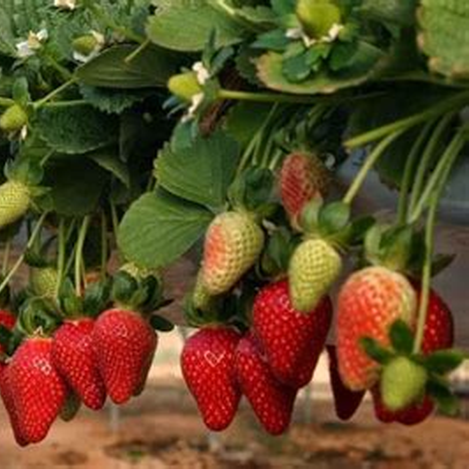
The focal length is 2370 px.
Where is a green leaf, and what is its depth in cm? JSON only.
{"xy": [323, 76], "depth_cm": 82.2}
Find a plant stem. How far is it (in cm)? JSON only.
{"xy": [409, 171], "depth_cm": 85.3}
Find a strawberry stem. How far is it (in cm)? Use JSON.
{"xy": [18, 261], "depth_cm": 129.0}
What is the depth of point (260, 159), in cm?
95.5
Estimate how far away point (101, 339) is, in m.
1.081
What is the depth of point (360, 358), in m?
0.806
